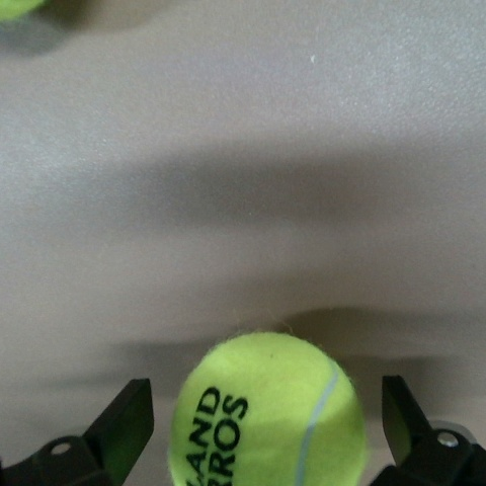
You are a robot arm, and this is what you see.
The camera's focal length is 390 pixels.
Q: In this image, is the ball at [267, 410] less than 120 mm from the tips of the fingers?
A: yes
